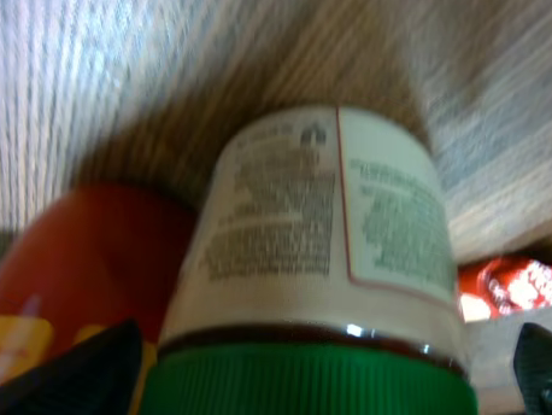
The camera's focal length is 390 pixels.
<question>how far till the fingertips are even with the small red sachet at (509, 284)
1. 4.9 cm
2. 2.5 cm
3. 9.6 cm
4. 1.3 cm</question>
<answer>1.</answer>
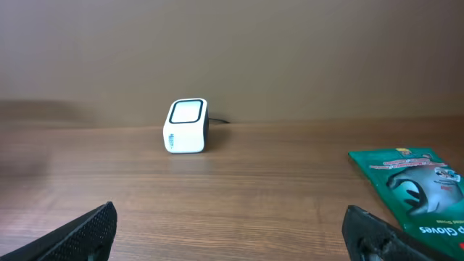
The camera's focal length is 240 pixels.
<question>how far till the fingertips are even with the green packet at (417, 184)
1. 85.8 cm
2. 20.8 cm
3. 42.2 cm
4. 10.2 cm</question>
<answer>2.</answer>
